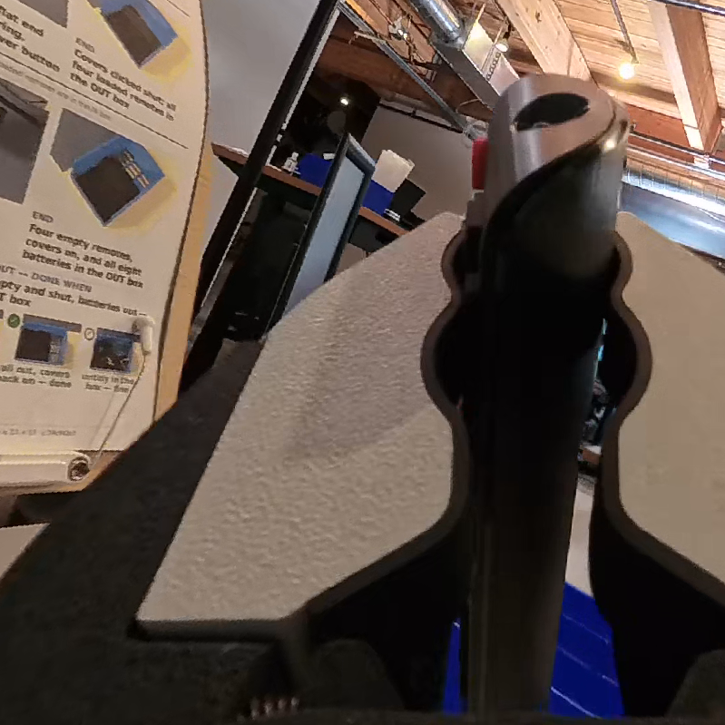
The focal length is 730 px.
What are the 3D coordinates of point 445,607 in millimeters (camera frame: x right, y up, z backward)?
(10, -25, -79)

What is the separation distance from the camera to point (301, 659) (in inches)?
2.71

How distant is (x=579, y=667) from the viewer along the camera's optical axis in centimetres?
64.1

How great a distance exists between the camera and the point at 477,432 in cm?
11.8

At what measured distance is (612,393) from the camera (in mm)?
102

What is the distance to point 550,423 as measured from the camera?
0.377 feet

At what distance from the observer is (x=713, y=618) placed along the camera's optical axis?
63 mm

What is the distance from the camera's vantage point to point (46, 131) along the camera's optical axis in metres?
0.410

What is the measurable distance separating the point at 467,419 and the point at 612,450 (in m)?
0.044

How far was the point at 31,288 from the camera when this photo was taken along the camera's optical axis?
1.362 ft

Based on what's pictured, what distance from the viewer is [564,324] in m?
0.106

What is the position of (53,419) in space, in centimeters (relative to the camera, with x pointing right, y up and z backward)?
(-14.6, -2.4, -42.9)

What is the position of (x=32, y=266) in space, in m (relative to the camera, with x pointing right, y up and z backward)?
(-0.154, 0.052, -0.414)
